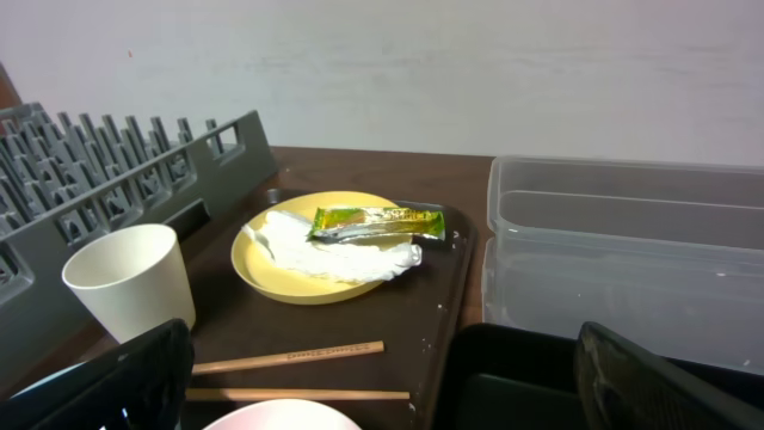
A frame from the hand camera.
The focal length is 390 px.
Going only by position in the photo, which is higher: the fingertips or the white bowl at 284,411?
The fingertips.
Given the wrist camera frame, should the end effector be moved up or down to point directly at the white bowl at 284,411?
down
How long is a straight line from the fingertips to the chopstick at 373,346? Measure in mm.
212
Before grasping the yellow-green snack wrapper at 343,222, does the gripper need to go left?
Yep.
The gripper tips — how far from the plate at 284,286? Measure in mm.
284
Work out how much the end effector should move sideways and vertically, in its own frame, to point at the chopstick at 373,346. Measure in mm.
5 to the left / 145 down
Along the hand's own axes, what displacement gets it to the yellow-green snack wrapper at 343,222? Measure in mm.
37 to the left / 98 down / 276 forward
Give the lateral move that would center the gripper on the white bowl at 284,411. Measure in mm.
56 to the left
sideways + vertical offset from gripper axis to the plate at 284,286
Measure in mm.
90 to the left / 142 down
